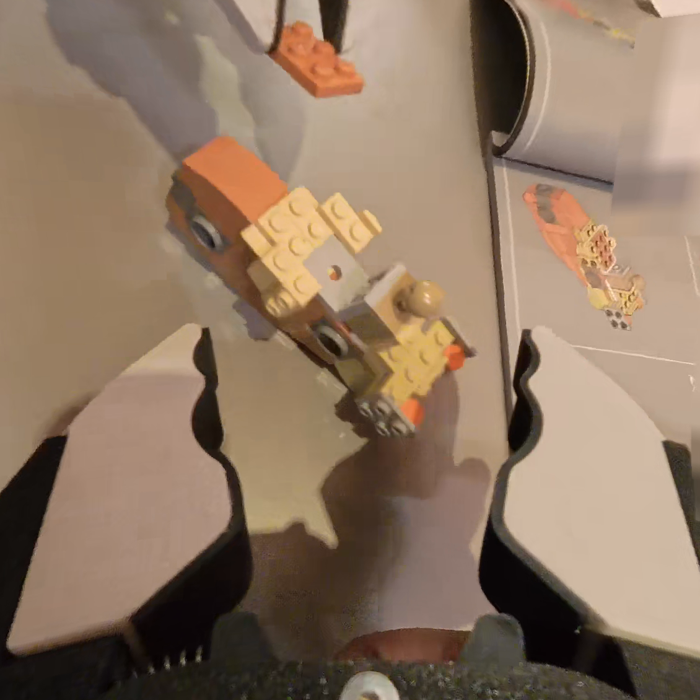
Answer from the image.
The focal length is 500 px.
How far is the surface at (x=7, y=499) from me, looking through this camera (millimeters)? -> 77 millimeters.
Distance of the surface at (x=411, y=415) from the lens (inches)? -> 5.6 inches.
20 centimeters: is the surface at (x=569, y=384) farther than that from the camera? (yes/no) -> No.
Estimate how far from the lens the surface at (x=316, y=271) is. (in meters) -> 0.138 meters.
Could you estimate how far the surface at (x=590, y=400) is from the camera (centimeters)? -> 9.6 centimeters.
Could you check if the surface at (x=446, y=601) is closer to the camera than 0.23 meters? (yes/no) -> Yes.
